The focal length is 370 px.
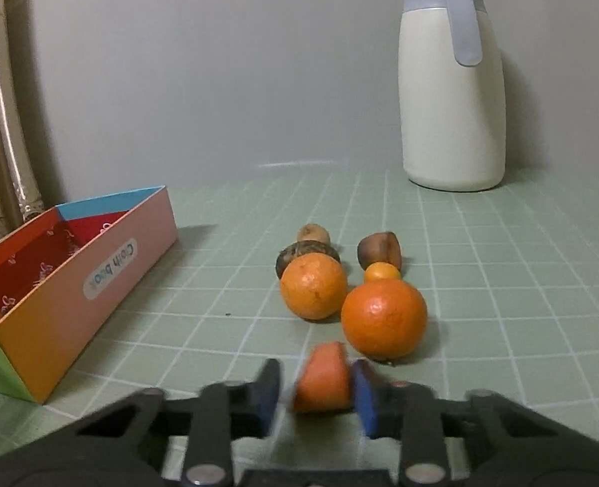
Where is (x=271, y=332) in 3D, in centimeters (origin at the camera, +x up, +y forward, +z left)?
(-5.2, 21.3, 1.6)

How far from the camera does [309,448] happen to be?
13.5 centimetres

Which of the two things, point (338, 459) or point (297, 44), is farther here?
point (297, 44)

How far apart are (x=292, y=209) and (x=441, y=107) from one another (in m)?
0.197

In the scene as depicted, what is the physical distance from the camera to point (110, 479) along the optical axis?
4.8cm

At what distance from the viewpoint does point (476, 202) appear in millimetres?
357

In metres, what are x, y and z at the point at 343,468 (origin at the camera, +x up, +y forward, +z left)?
(-0.086, 0.124, -0.016)

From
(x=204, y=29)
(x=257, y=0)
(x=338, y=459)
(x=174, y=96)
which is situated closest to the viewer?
(x=338, y=459)

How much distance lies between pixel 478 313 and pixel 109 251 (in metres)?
0.259

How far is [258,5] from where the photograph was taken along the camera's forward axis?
479mm

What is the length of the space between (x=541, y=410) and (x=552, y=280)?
0.398 ft

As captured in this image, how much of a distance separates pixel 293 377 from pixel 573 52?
0.565 meters

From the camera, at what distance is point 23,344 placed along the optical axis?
163 millimetres

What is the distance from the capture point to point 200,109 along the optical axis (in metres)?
0.572

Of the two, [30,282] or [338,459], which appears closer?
[338,459]

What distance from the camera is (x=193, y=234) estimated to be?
38.3 centimetres

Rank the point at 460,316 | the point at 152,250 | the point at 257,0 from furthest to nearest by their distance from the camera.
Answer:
the point at 257,0, the point at 152,250, the point at 460,316

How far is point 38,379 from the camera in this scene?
17.0 cm

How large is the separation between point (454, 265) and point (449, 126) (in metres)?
0.184

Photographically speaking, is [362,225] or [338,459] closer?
[338,459]

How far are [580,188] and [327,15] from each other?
0.414 m

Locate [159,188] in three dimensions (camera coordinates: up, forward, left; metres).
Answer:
(0.055, 0.343, 0.136)

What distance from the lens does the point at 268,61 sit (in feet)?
1.686
